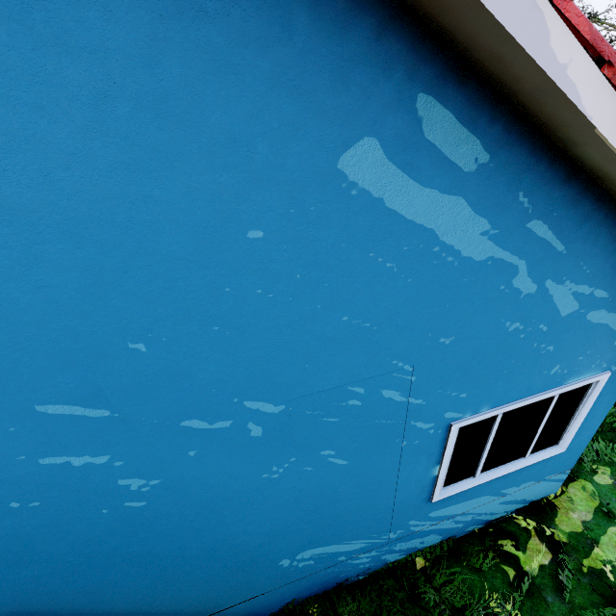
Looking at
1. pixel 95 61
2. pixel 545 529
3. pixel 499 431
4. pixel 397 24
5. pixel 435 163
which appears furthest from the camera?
pixel 545 529

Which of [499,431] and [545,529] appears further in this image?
[545,529]

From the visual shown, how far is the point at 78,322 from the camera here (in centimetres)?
149

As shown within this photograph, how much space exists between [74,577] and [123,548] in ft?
1.51

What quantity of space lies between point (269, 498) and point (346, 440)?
2.82 ft

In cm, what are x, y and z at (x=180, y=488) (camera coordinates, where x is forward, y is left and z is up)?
(229, 95, -134)

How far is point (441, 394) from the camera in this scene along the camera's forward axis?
266 cm

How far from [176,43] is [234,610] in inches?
202

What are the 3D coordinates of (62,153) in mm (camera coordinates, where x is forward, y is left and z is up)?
(1169, 933, 586)

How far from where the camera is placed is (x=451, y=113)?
1.51 meters

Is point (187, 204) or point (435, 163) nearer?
point (187, 204)

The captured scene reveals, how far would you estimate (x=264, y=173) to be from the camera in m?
1.41

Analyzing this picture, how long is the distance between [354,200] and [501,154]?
89 centimetres

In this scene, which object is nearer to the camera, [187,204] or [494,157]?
[187,204]

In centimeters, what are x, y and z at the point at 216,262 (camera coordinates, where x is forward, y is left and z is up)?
(154, 46, 23)

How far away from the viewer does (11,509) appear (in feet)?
6.33

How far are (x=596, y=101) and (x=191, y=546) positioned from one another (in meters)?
4.01

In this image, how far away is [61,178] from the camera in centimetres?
120

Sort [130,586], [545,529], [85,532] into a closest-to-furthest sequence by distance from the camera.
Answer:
[85,532] → [130,586] → [545,529]

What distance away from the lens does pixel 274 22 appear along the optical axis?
1.16 m

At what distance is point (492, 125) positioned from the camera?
1.61 meters

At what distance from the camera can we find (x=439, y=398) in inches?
106

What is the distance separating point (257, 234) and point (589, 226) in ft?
7.69
